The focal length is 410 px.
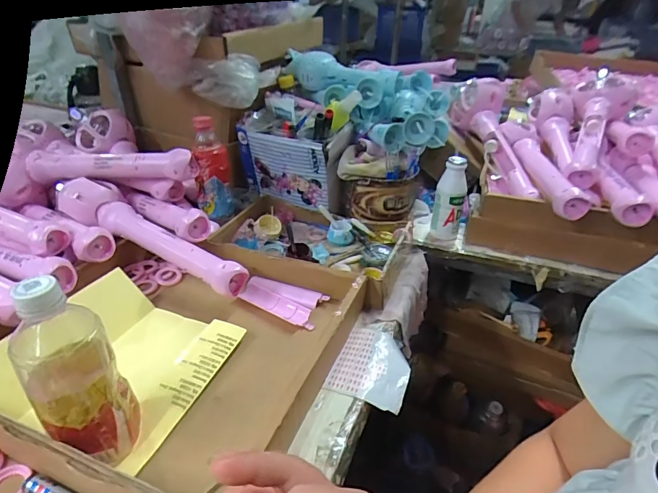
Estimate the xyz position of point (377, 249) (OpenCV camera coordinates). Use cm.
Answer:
(7.9, 0.5, 68.0)

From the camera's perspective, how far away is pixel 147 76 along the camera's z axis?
28.00 inches

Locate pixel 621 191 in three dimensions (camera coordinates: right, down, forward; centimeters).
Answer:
(44.2, -8.2, 62.2)

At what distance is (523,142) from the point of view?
2.688ft

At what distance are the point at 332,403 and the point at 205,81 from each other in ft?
1.743

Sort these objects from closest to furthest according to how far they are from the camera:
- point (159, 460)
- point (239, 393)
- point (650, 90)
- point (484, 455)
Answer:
point (159, 460), point (239, 393), point (484, 455), point (650, 90)

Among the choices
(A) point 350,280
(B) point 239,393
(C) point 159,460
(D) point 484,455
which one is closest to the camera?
(C) point 159,460

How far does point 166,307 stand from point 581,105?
90.2cm

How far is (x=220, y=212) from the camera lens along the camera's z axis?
2.306 ft

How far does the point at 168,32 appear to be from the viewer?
0.615 m

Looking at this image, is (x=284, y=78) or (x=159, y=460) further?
(x=284, y=78)

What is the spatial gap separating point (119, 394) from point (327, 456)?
202 millimetres

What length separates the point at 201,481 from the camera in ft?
1.178

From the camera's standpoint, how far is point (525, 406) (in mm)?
1013

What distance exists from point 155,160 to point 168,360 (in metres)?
0.313

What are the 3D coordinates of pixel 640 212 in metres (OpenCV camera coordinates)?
(0.443, -0.048, 0.587)

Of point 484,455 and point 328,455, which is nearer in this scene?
point 328,455

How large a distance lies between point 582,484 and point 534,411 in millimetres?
922

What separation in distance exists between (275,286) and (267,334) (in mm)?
90

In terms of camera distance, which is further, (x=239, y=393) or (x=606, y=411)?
(x=239, y=393)

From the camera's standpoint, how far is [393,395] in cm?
46.5

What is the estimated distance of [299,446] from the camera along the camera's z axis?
0.397 m

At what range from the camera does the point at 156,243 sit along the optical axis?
583mm
